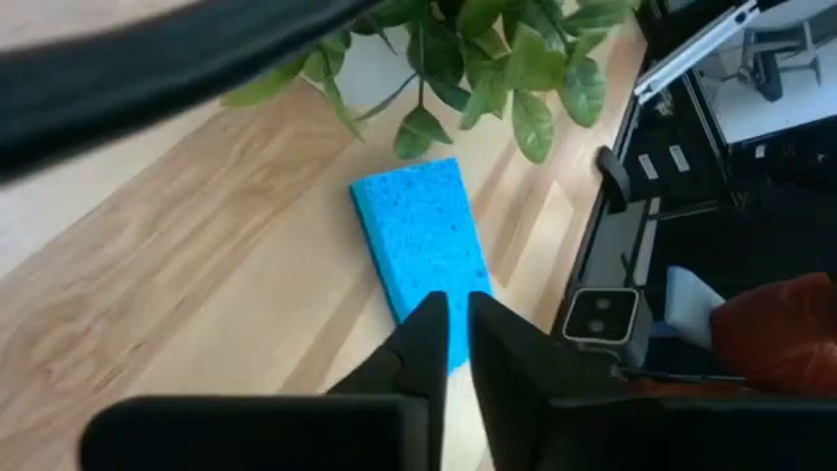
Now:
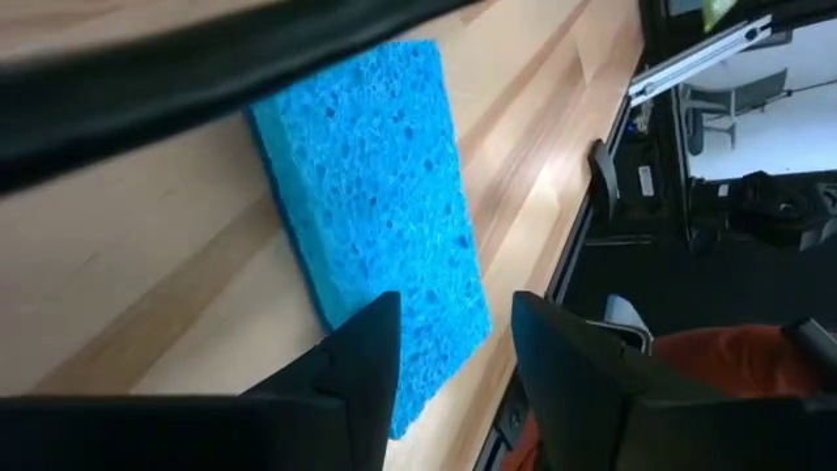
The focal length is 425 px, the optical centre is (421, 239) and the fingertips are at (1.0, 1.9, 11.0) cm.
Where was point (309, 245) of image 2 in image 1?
[386, 273]
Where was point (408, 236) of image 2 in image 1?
[442, 267]
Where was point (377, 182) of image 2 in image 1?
[422, 237]
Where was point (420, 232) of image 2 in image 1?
[450, 266]
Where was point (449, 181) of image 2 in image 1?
[468, 236]
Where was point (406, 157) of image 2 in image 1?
[438, 223]
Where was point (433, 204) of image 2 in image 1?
[458, 250]
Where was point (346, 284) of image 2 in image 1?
[406, 292]
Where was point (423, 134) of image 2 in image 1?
[448, 210]
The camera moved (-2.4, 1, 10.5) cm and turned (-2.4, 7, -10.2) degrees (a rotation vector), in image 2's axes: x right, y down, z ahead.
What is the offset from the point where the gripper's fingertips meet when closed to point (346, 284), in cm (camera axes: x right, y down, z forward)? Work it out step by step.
Match in image 1: (406, 292)
Lens distortion: too large to triangulate
Depth by eye ≈ 10.3 cm
Right of the camera = (x − centre x) × depth ÷ focal length = (346 − 421) × 10.3 ÷ 425 = -1.8 cm
Down from the camera = (y − centre y) × depth ÷ focal length = (284 − 239) × 10.3 ÷ 425 = 1.1 cm
From the fingertips = (right, down, depth) − fingertips = (-1.8, 1.1, 10.3) − (1.0, 1.9, 11.0) = (-2.8, -0.8, -0.7) cm
If I closed now, would that point be between the fingertips? maybe
